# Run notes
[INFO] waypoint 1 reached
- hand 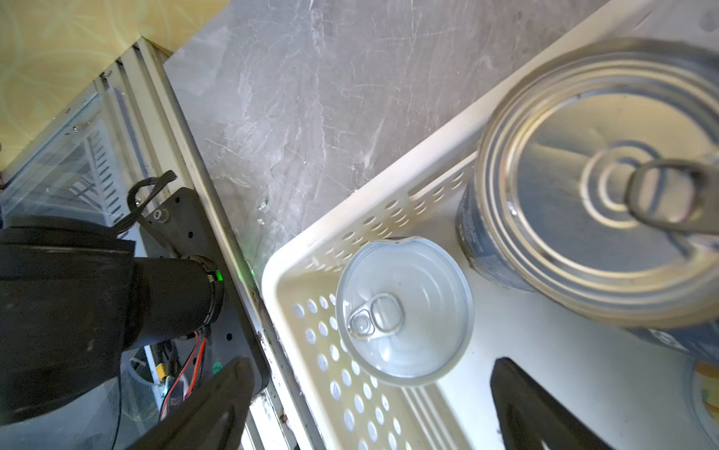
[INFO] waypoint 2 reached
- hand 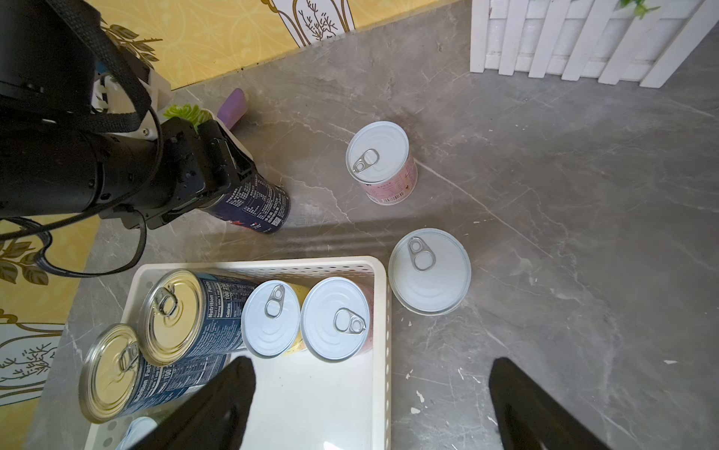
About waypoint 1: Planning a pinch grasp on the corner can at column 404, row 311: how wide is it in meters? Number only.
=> 0.074
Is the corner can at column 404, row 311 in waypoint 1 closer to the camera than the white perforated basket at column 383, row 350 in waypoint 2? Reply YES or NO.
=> YES
